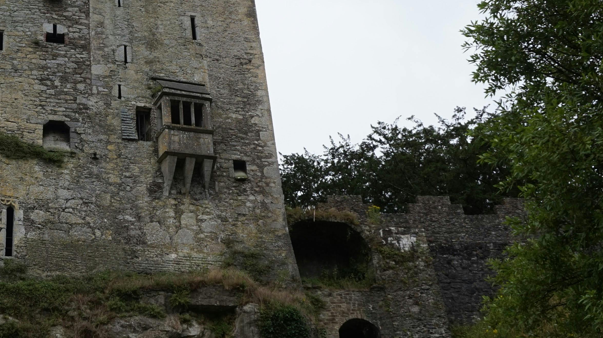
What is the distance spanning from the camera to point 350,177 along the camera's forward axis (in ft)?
129

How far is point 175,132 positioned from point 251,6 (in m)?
6.22

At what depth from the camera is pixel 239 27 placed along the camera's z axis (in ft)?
96.0

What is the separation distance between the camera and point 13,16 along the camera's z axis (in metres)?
26.5

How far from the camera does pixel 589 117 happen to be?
43.8ft

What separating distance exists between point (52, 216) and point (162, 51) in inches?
252

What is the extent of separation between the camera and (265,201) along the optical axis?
26.3m

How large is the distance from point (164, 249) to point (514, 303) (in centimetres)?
1201

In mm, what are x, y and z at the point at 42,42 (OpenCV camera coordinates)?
(-7010, -3445, 26483)

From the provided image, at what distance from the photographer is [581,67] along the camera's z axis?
14.7 meters

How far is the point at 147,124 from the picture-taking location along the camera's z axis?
26.3 m

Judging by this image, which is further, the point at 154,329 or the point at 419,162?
the point at 419,162

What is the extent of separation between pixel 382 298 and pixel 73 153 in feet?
29.2

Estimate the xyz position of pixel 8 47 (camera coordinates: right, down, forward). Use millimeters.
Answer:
(-7812, -3250, 25946)

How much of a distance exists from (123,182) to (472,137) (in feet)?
38.2

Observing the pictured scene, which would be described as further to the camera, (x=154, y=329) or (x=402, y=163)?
(x=402, y=163)

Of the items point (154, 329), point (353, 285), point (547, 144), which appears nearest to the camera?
point (547, 144)

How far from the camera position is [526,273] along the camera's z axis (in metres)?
14.0

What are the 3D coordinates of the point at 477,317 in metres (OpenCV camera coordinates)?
(4.70, 4.02, 27.77)

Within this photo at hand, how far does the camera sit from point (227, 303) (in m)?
22.7

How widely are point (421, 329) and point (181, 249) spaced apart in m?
6.60

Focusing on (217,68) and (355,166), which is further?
(355,166)

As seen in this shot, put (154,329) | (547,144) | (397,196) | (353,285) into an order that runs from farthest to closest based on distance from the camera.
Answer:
(397,196) > (353,285) > (154,329) > (547,144)
